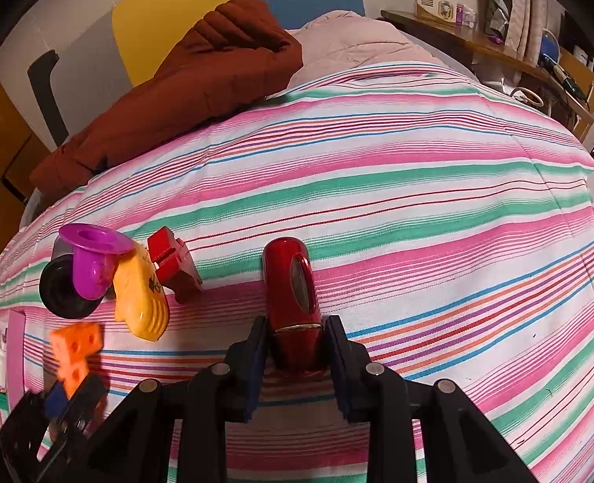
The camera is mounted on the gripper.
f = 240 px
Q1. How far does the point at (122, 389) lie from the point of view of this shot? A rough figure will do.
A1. About 4 inches.

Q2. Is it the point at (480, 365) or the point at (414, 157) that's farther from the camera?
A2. The point at (414, 157).

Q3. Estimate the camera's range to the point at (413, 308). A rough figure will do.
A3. About 5 inches.

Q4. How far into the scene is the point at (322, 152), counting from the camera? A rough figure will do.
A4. About 7 inches.

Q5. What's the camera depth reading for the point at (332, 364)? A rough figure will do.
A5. About 4 inches.

